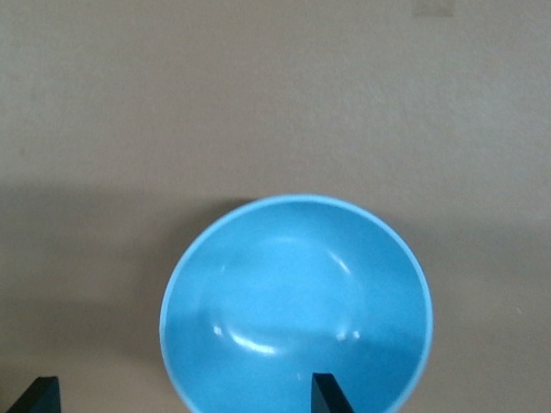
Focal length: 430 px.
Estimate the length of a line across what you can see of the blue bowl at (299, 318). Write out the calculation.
Physical span ≈ 14.0 cm
Edges: (171, 380), (418, 264)
Span in the image = sqrt((418 - 171)^2 + (380 - 264)^2) = 273 px
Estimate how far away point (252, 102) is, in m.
0.240
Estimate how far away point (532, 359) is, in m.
0.262
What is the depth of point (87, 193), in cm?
24.8
